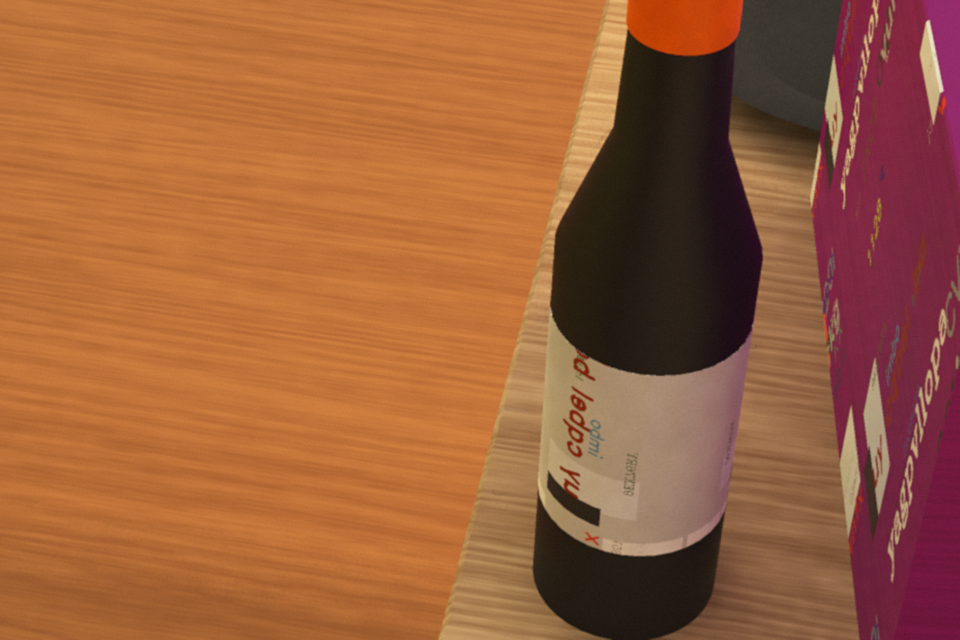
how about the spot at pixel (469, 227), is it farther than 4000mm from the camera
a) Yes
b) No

b

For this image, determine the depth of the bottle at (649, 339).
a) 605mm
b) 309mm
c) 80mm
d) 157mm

a

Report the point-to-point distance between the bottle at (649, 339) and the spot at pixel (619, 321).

10mm

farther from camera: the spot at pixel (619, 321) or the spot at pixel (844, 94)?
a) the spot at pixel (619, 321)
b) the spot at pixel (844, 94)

b

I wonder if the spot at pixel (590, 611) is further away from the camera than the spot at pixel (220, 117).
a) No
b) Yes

a

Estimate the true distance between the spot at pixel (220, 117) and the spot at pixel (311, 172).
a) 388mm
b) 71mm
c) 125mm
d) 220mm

c

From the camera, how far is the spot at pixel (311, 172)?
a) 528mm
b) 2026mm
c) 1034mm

b

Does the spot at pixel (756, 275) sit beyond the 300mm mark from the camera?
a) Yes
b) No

a

